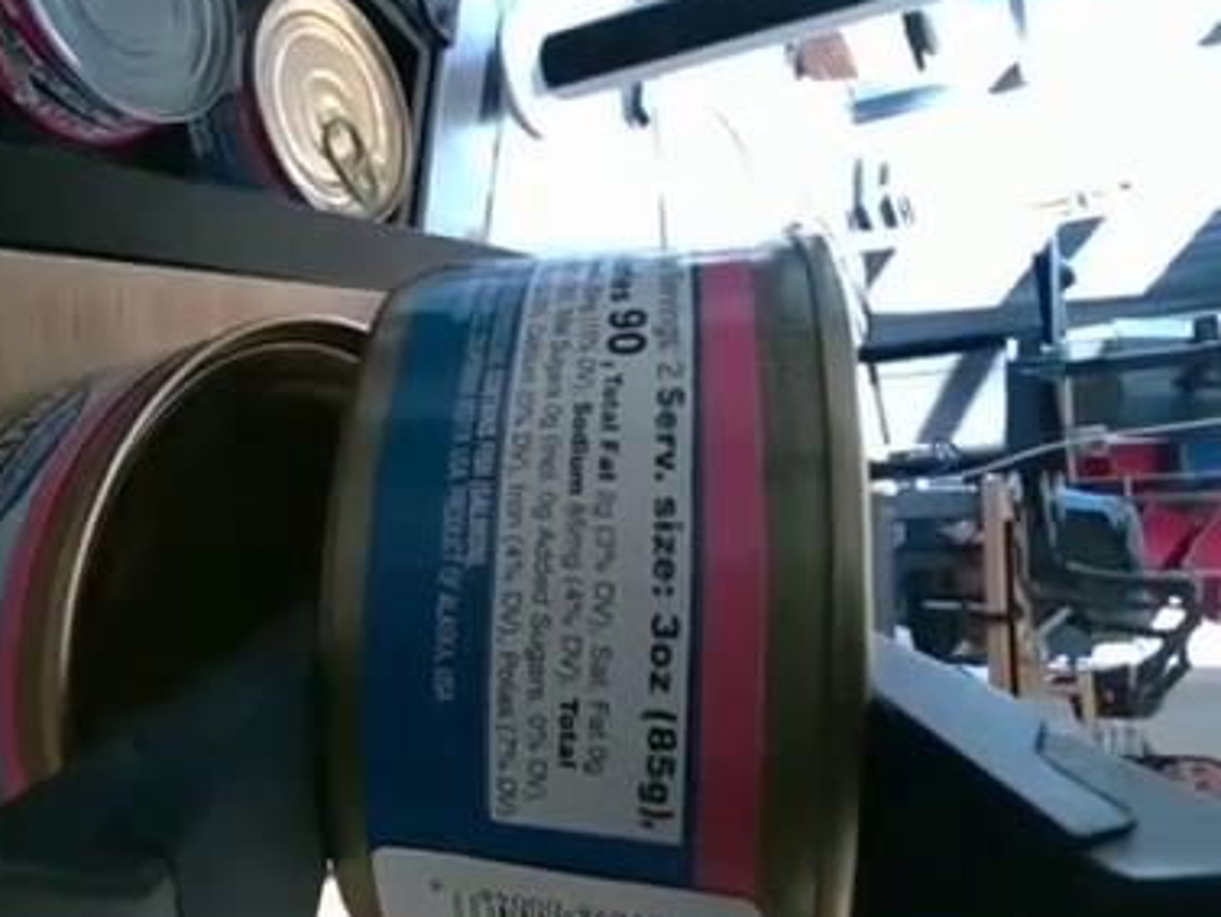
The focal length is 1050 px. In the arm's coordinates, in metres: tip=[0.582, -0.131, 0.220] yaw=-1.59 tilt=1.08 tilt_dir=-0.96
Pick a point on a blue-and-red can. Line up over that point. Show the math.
Blue-and-red can: pixel (591, 552)
Going straight down, the gripper lands at: (92, 639)
Error right in the image ≈ -0.024 m (measured parallel to the ground, though from here the point appears right of the landing spot)
Error up in the image ≈ 0.006 m
Image right, in the arm's axes = (cos(yaw), sin(yaw)) = (cos(-1.59), sin(-1.59)) = (-0.019, -1.000)
Image up, in the arm's axes = (-sin(yaw), cos(yaw)) = (1.000, -0.019)
Move = error right * image right + error up * image up = -0.024 * (-0.019, -1.000) + 0.006 * (1.000, -0.019) = (0.006, 0.024) m
Target = tip + move = (0.582, -0.131) + (0.006, 0.024) = (0.588, -0.107) m
Distance to move = sqrt(0.006^2 + 0.024^2) = 0.025 m
Lined up before moving (within 0.02 m)? 0.025 >= 0.02, so no
